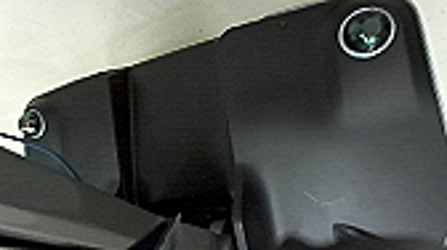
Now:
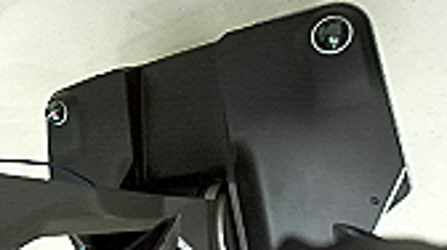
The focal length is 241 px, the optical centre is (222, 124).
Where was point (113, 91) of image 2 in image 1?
[95, 99]
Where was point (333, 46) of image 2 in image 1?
[369, 47]
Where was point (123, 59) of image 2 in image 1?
[113, 57]
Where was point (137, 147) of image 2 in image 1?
[124, 165]
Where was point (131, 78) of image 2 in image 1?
[117, 82]
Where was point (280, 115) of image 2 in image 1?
[298, 134]
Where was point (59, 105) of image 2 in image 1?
[35, 115]
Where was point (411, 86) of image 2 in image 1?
[445, 87]
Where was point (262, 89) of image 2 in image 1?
[274, 100]
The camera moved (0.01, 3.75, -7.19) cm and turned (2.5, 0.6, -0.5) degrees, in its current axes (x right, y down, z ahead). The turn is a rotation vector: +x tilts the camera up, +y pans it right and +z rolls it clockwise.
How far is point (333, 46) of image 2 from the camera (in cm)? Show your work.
In image 1: (369, 47)
Lens distortion: small
Without the rotation = (369, 47) rotated by (-2.5, -0.6, 0.5) degrees = (364, 60)
Disparity in x = 364 − 333 = 31 px
Pixels from centre = 364 − 222 = 142 px
Depth = (focal length × move right − pixels from centre × move ahead) ÷ disparity = (241 × 0.01 − 142 × (-7.19)) ÷ 31 = (2.41 − (-1020.98)) ÷ 31 = 1023.39 ÷ 31 = 33.0 cm
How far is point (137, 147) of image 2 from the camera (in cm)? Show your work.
In image 1: (124, 165)
Lens distortion: small
Without the rotation = (124, 165) rotated by (-2.5, -0.6, 0.5) degrees = (120, 175)
Disparity in y = 175 − 147 = 28 px
Pixels from centre = 175 − 124 = 51 px
Depth = (focal length × move down − pixels from centre × move ahead) ÷ disparity = (241 × 3.75 − 51 × (-7.19)) ÷ 28 = (903.75 − (-366.69)) ÷ 28 = 1270.44 ÷ 28 = 45.4 cm
